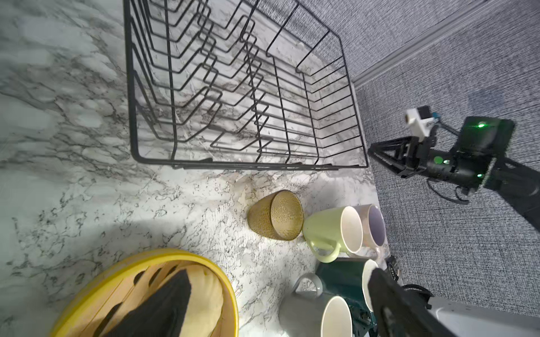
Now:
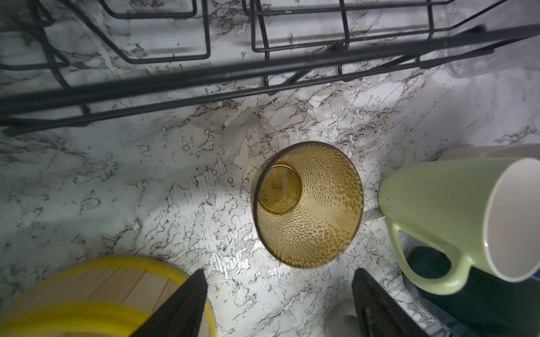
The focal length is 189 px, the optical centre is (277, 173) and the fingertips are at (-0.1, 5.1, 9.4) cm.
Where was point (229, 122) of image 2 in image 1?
[238, 179]
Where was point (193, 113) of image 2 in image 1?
[222, 172]
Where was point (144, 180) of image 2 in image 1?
[192, 203]
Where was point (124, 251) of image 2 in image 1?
[173, 246]
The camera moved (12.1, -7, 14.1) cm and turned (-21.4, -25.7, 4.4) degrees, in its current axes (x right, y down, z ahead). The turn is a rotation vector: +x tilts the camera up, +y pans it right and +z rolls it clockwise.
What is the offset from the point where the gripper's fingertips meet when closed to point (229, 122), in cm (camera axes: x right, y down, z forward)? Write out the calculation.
Same point in image 1: (238, 179)
Lens distortion: small
Without the rotation = (238, 179) rotated by (21.4, 25.7, -4.4) degrees = (323, 104)
Shift in x = 323 - 229 = 94 px
Pixels from centre = 323 - 277 = 46 px
Depth = (focal length * move right - pixels from centre * move ahead) / shift = (189 * 12.1 - 46 * 14.1) / 94 = (2286.9 - 648.6) / 94 = 1638.3 / 94 = 17.4 cm
Right of the camera ≈ -4.4 cm
Down from the camera ≈ -4.4 cm
Offset = (right, down, depth) - fingertips = (-4.4, -4.4, 17.4) - (-0.1, 5.1, 9.4) = (-4.3, -9.5, 8.0) cm
If I closed now, would that point be between the fingertips? no
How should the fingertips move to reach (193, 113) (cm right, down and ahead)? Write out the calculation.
Same point in image 1: (222, 172)
Lens distortion: small
Without the rotation = (222, 172) rotated by (21.4, 25.7, -4.4) degrees = (306, 99)
Shift in x = 306 - 193 = 113 px
Pixels from centre = 306 - 277 = 29 px
Depth = (focal length * move right - pixels from centre * move ahead) / shift = (189 * 12.1 - 29 * 14.1) / 113 = (2286.9 - 408.9) / 113 = 1878 / 113 = 16.6 cm
Right of the camera ≈ -7.4 cm
Down from the camera ≈ -5.0 cm
Offset = (right, down, depth) - fingertips = (-7.4, -5.0, 16.6) - (-0.1, 5.1, 9.4) = (-7.3, -10.1, 7.2) cm
If I closed now, would that point be between the fingertips? no
